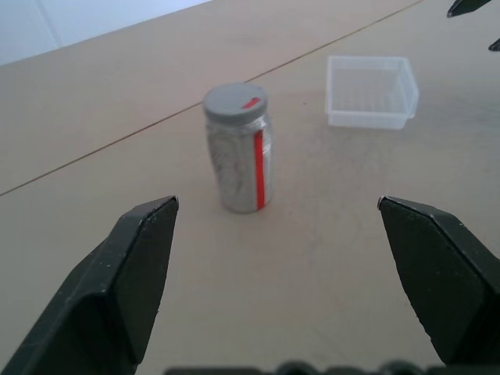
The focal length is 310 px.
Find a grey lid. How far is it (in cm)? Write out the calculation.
Position in the image: (231, 103)
Endpoints: (203, 103), (266, 103)
Span in the image = 266 - 203 = 63 px
Real span ≈ 4.8 cm
Distance = focal length · real span / span in the image = 310 · 4.8 / 63 = 23.6 cm
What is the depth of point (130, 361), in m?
0.07
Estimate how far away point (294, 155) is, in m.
0.33
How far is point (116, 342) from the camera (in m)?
0.07
